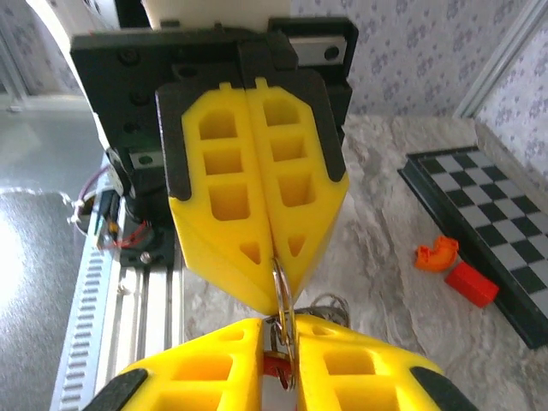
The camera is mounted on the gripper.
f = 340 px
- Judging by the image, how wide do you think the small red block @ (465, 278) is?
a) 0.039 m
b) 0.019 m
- a
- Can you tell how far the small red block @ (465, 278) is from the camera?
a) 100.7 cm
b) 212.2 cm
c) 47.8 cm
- c
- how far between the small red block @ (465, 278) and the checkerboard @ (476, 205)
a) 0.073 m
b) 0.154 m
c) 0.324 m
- b
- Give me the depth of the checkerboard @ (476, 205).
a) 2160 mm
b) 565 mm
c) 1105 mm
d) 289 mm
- b
